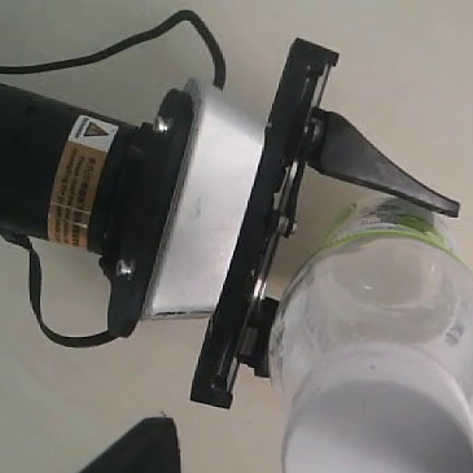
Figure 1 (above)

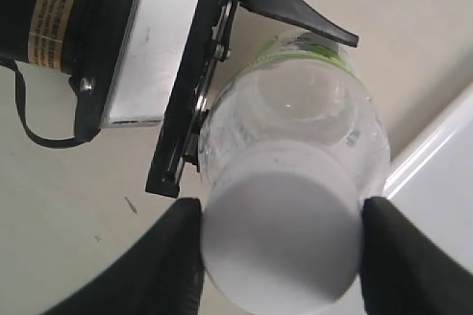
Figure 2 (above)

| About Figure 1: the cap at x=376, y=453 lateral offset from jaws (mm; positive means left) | -7 |
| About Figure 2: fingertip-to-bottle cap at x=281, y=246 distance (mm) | 21 |
